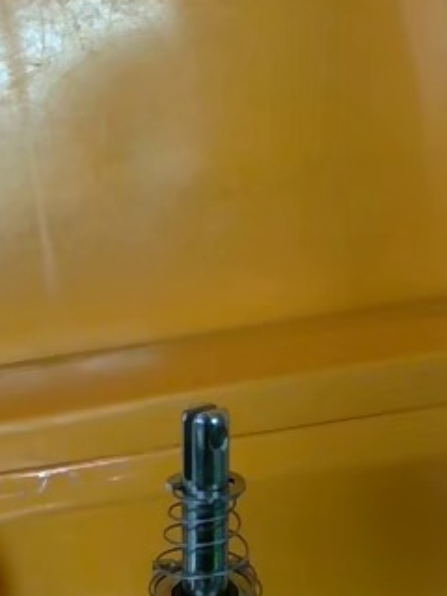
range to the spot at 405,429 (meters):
0.21
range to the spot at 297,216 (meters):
0.26
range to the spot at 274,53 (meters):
0.26
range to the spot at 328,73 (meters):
0.26
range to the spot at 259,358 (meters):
0.22
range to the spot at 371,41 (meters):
0.26
